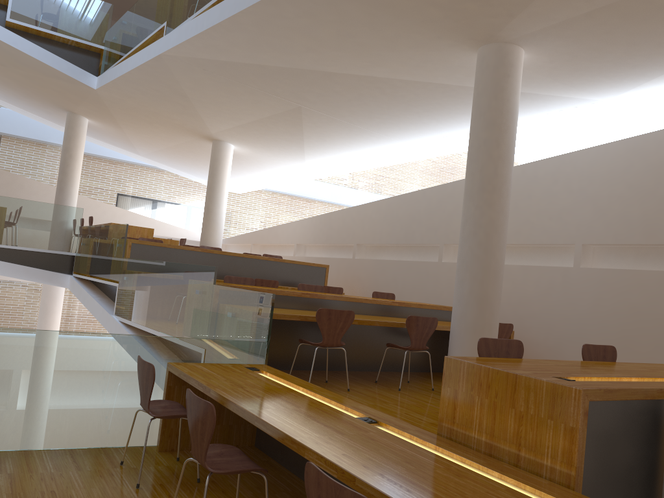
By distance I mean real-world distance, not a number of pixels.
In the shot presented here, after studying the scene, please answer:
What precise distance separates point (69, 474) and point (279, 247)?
982cm

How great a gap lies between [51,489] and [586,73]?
5669mm

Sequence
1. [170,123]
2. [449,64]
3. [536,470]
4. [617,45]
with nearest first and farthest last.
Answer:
[536,470] < [617,45] < [449,64] < [170,123]

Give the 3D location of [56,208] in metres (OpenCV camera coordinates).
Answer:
(-4.56, -0.67, 9.51)

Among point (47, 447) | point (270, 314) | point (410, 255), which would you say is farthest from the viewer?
point (410, 255)

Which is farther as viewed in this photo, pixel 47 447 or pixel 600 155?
pixel 600 155

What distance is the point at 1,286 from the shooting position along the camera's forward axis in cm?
1319

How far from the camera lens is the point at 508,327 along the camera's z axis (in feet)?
19.9

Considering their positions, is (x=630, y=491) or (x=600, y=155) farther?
(x=600, y=155)

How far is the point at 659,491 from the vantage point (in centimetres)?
252

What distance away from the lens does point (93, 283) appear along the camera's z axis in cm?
947

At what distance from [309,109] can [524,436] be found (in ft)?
21.8

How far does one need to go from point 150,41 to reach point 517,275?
19.2ft

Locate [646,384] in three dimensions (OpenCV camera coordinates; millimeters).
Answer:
(1403, 605, 2563)

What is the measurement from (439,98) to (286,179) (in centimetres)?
632

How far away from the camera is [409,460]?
232cm

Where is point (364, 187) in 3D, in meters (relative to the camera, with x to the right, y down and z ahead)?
(0.59, -1.11, 10.32)

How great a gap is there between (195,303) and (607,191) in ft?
14.7

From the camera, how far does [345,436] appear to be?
257cm

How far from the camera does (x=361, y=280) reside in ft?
32.3

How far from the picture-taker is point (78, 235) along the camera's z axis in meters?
9.66

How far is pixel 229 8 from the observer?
18.7 ft

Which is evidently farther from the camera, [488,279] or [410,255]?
[410,255]
